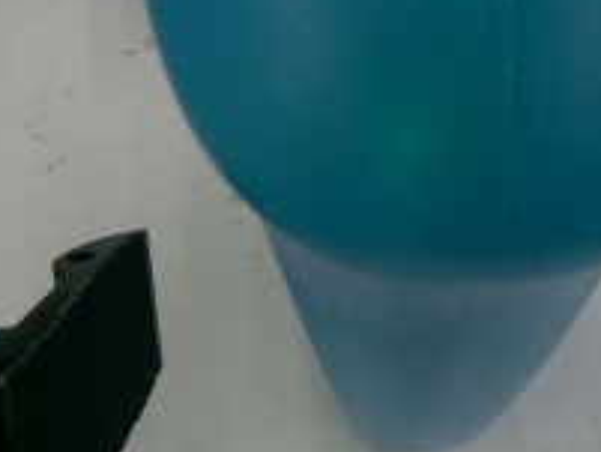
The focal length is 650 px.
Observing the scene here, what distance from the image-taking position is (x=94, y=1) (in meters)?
0.263

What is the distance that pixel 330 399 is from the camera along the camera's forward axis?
0.629 feet

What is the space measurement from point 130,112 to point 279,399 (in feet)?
0.385

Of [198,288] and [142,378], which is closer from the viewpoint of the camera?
[142,378]

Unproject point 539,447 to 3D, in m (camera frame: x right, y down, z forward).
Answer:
(0.068, 0.063, 0.180)

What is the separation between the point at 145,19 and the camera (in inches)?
10.10

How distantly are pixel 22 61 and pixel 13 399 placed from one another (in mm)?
220

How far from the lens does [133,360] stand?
9.7cm

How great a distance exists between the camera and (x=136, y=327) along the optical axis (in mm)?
98

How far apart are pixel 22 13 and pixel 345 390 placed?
0.646 ft

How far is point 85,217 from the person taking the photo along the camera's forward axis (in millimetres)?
225

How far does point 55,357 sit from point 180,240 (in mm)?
145

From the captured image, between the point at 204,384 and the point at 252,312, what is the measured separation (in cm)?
2.6

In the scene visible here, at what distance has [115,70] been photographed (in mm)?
248

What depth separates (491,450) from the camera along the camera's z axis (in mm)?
181

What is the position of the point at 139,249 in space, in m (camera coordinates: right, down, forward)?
(-0.025, 0.004, 0.103)

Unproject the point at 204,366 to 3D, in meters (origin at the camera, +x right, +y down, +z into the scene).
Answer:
(-0.029, 0.043, 0.200)

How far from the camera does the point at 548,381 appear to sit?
0.186 metres

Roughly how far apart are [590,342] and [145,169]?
156 millimetres
